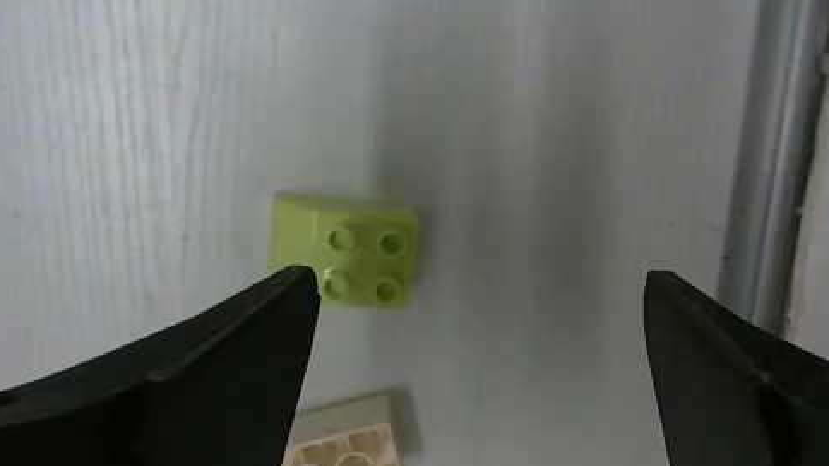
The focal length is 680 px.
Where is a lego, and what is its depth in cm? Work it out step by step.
Location: (360, 245)
Opposite edges: (272, 241), (412, 260)
Size in pixels = √((412 - 272)² + (260 - 241)²) = 141 px
Physical size ≈ 4.6 cm
Depth = focal length · physical size / size in pixels = 680 · 4.6 / 141 = 22.2 cm
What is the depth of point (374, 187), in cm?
23.0
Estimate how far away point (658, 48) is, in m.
0.238
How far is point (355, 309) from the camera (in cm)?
23.9
